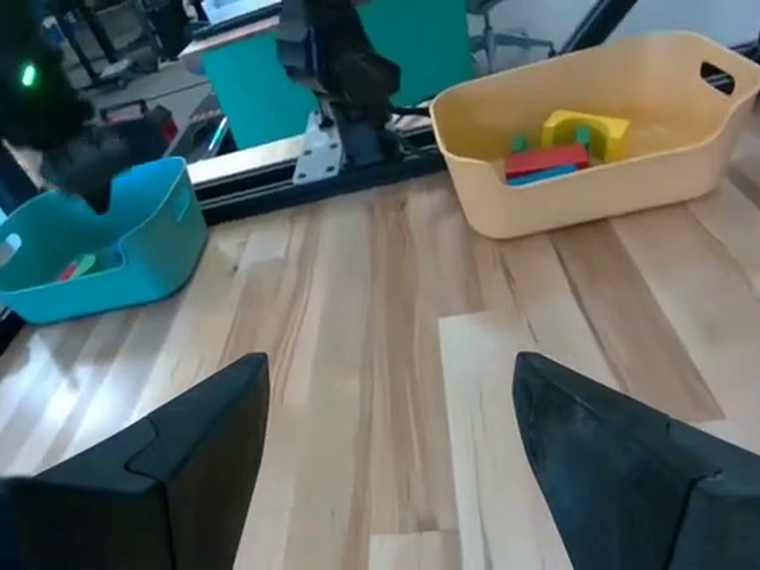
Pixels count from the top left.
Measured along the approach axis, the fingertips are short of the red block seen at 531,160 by 32cm.
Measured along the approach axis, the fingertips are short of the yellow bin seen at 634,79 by 36cm.
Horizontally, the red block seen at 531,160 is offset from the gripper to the right.
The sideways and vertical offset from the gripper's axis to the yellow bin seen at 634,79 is 22cm to the right and 7cm up.
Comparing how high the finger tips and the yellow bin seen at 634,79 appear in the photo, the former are lower.
